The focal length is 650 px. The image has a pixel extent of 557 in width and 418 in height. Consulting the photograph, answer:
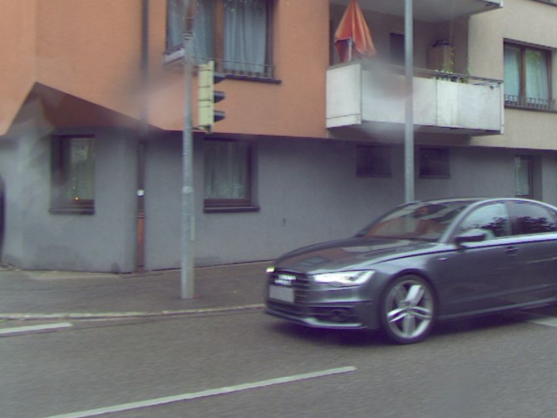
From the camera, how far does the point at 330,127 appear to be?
42.9 ft

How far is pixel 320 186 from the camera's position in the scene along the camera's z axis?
13559 millimetres

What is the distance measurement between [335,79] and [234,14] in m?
2.30

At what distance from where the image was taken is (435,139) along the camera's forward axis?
1528 centimetres

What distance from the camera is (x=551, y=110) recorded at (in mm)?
17269

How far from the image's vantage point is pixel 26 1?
10043 millimetres

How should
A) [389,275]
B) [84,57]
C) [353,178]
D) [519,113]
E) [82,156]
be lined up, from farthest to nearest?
1. [519,113]
2. [353,178]
3. [82,156]
4. [84,57]
5. [389,275]

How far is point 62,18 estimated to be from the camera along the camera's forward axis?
396 inches

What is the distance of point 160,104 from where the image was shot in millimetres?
11074

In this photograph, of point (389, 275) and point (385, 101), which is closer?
point (389, 275)

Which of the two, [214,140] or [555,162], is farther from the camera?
[555,162]

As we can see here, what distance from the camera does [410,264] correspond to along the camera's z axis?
666 centimetres

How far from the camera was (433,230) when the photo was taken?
28.9 ft

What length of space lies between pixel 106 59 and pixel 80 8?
854 mm

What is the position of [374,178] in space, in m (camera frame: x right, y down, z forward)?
(2.12, -0.64, 14.35)

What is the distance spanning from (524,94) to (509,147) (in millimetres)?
1495

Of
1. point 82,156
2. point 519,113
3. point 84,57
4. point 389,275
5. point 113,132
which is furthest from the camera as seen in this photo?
point 519,113

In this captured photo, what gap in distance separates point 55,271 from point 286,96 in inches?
205

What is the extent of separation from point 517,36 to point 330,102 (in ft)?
21.8

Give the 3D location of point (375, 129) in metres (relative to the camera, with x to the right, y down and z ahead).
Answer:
(2.06, -1.62, 13.81)

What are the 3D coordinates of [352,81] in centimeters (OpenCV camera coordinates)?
(140, -233, 1220)

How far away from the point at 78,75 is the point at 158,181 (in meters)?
2.29

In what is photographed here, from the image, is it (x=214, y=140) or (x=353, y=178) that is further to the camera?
(x=353, y=178)
